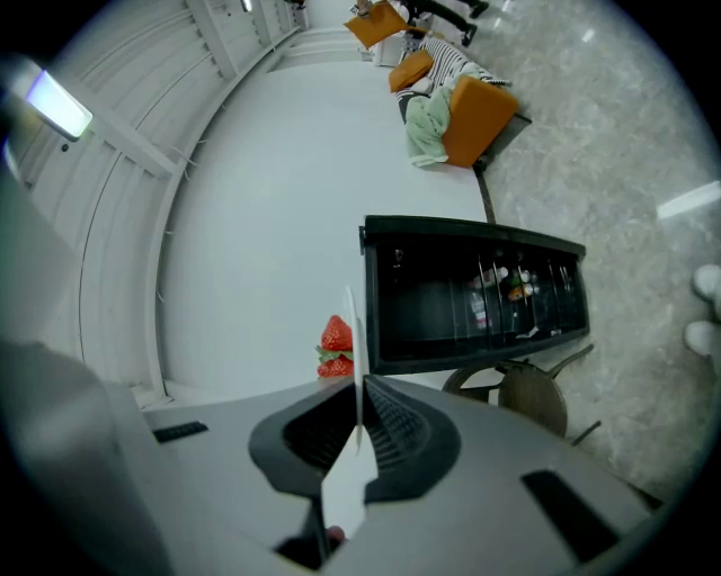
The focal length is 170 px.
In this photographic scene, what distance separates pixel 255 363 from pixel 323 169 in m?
1.379

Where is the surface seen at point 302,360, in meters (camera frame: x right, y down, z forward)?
(-0.351, 0.428, 0.939)

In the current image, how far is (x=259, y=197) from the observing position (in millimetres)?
1010

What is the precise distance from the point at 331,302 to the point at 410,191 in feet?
2.933

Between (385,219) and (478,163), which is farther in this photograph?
(478,163)

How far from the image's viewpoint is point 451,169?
1086mm

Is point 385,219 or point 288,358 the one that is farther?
point 288,358

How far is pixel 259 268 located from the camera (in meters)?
0.972

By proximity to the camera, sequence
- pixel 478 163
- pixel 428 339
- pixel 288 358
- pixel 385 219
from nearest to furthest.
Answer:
pixel 385 219
pixel 428 339
pixel 288 358
pixel 478 163

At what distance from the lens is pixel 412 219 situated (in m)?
0.416

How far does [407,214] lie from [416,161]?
43.5 centimetres

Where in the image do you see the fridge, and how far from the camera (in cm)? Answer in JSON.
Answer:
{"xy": [472, 297], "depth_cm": 71.7}

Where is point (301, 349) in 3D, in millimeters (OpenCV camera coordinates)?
(-355, 359, 944)

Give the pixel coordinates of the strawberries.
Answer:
(336, 338)

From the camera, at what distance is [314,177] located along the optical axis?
3.389 feet

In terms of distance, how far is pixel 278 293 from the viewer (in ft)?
3.166

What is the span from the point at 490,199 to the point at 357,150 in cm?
111.1

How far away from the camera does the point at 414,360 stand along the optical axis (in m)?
0.403

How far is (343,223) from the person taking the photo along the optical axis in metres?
1.012

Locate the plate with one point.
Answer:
(344,488)
